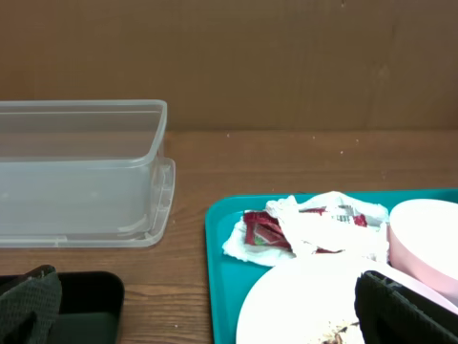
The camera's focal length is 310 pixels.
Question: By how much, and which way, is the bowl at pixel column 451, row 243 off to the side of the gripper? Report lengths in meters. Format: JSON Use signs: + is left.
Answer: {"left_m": -0.254}

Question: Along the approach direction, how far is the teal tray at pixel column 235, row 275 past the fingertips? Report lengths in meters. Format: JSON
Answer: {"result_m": 0.156}

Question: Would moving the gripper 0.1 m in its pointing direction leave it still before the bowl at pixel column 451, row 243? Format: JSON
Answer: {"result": true}

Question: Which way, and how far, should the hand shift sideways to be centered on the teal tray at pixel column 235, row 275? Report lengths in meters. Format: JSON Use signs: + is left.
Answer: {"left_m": -0.025}

